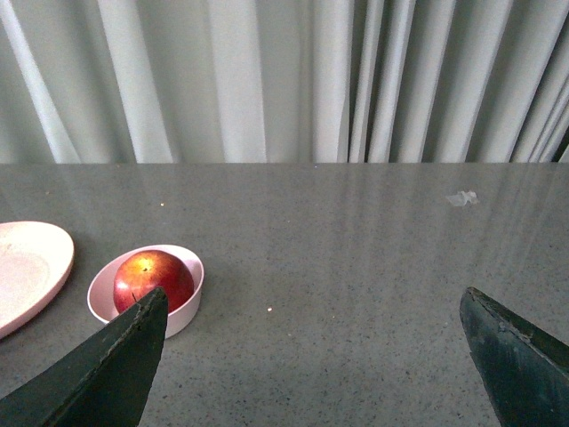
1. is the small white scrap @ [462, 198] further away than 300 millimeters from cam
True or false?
True.
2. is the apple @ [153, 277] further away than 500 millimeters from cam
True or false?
False.
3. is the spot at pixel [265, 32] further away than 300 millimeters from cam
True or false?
True.
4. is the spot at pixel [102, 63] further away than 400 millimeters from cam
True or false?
True.
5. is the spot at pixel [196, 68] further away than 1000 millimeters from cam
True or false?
False.
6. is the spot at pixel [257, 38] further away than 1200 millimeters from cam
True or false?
False.
